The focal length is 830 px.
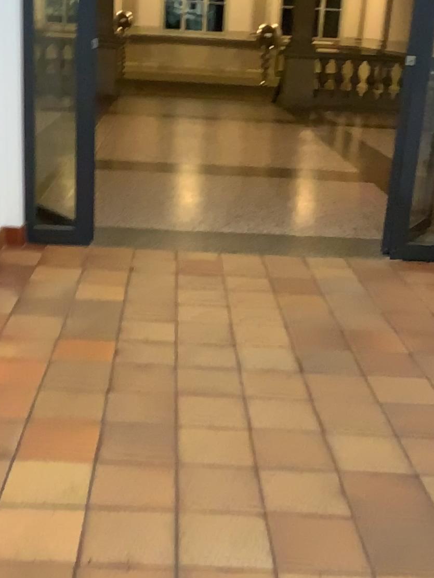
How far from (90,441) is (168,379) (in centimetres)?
55

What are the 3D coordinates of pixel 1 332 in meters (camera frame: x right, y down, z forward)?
(-0.92, 0.18, 3.52)

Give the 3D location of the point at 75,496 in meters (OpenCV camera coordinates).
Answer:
(-0.41, 0.60, 2.40)

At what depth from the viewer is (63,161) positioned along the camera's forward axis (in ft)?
15.9

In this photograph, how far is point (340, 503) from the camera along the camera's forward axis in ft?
8.05

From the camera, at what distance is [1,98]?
4442 mm

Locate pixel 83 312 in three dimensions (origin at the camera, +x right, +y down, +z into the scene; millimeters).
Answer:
(-616, 111, 3820)

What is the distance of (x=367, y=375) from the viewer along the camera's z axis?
132 inches

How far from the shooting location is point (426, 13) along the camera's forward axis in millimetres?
4586

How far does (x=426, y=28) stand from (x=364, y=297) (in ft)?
5.18

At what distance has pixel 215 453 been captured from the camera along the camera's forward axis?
2.69m

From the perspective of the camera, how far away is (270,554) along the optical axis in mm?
2213

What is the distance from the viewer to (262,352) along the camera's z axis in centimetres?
350

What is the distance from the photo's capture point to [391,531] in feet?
7.69
